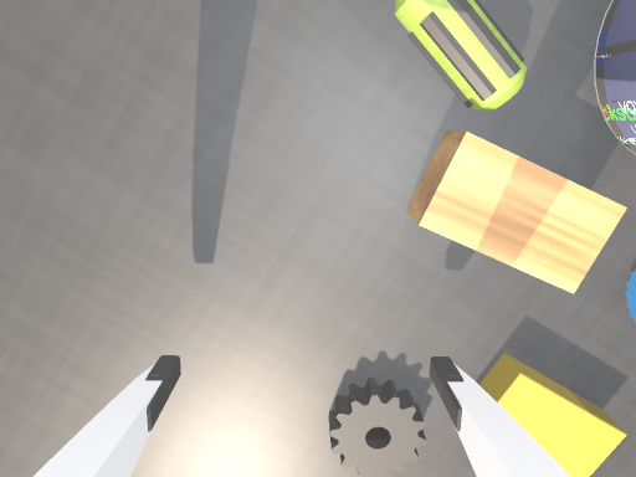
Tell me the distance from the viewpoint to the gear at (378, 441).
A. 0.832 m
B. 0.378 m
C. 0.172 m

C. 0.172 m

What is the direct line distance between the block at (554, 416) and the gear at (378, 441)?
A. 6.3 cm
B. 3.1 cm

A. 6.3 cm

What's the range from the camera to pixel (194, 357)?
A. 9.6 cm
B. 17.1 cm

B. 17.1 cm

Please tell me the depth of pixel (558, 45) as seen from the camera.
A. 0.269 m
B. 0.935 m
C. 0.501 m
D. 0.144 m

D. 0.144 m

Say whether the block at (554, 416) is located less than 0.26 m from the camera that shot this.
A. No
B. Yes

B. Yes

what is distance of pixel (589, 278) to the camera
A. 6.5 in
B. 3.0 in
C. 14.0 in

A. 6.5 in

